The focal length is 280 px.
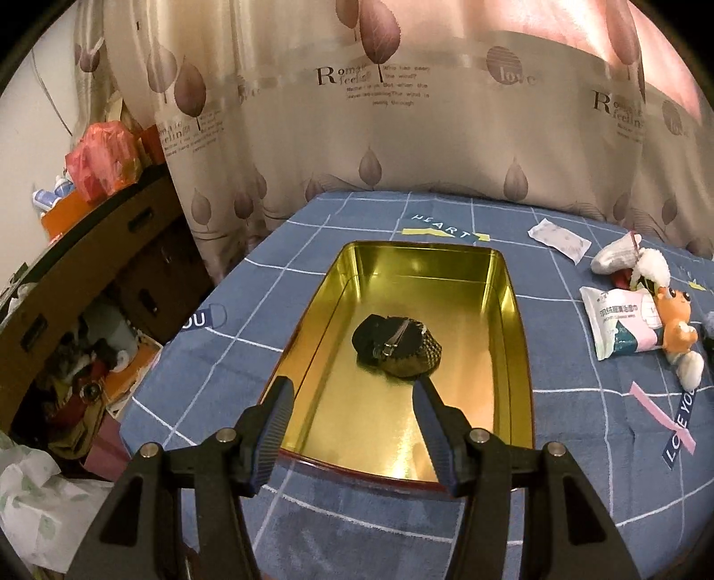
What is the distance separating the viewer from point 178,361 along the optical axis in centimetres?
26.1

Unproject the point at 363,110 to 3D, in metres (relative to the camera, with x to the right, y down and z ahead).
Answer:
(0.021, -0.362, 0.410)

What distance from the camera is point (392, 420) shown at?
19.3 cm

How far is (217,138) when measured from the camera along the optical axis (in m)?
0.491

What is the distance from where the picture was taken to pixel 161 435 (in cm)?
19.4

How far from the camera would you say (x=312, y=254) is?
384 mm

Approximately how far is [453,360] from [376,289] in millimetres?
121

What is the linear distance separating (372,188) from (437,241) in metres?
0.236

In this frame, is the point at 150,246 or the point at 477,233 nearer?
the point at 477,233

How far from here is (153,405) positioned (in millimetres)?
219

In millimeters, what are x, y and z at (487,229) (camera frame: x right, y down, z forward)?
(210, -121, 377)

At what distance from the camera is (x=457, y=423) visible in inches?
3.17

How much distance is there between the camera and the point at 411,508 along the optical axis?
0.140m

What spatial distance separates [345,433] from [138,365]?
791mm

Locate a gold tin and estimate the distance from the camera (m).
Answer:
(518, 321), 0.181 m

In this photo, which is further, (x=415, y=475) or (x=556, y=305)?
(x=556, y=305)

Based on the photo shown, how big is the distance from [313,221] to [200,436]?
38.2 cm

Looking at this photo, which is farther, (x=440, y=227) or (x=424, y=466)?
(x=440, y=227)
